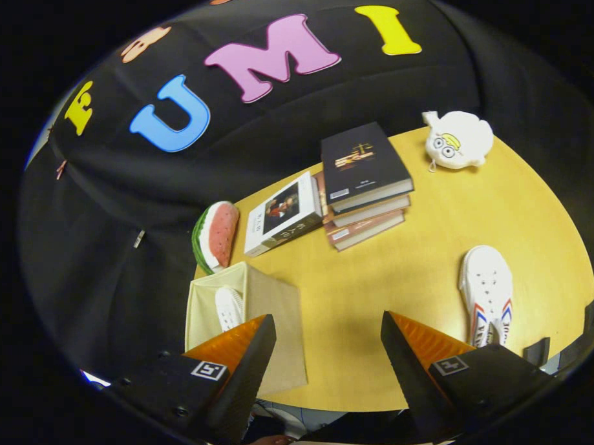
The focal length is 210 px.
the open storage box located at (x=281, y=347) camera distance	31.6 cm.
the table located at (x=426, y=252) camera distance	34.3 cm.
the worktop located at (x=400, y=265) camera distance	36.0 cm.
